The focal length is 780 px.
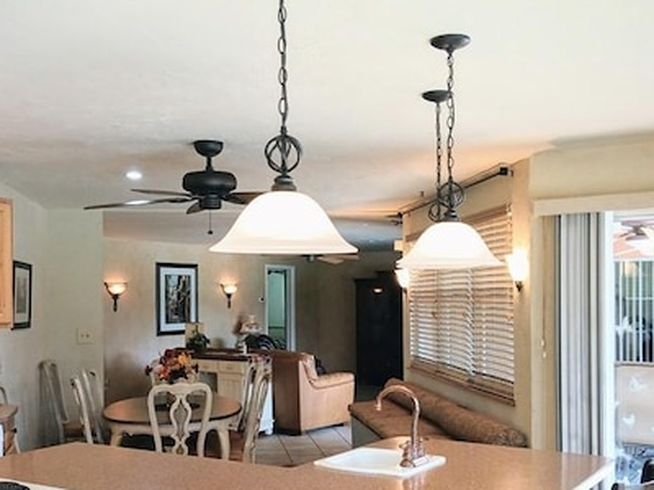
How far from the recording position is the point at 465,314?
6.03 metres

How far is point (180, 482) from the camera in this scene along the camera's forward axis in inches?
101

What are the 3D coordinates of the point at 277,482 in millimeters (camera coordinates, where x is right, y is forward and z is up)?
(-169, 2585, -806)

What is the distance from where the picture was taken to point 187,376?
18.7 ft

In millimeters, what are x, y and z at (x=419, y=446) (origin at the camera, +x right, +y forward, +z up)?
(344, 2878, -754)

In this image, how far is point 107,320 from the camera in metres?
10.1

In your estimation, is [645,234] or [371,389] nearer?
[645,234]

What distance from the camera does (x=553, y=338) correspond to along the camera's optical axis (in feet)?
15.0

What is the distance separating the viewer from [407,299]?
768 centimetres

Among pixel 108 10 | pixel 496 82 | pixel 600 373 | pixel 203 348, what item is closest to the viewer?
pixel 108 10

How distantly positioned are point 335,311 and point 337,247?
1153 centimetres

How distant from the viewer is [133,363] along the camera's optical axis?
10362mm

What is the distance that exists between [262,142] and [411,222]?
3.39m

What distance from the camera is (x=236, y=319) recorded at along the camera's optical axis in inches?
476

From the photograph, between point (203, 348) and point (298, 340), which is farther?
point (298, 340)

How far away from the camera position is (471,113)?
3689mm

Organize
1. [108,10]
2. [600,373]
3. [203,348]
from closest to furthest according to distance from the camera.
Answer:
[108,10] < [600,373] < [203,348]

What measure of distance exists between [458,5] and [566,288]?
8.39 feet

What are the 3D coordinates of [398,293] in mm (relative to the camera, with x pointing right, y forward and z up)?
(1188, 13123, -818)

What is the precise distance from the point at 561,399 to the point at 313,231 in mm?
2834

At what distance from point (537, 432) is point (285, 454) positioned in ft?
11.8

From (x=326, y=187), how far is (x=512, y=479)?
3.57 metres

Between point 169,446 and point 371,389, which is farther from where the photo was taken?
point 371,389
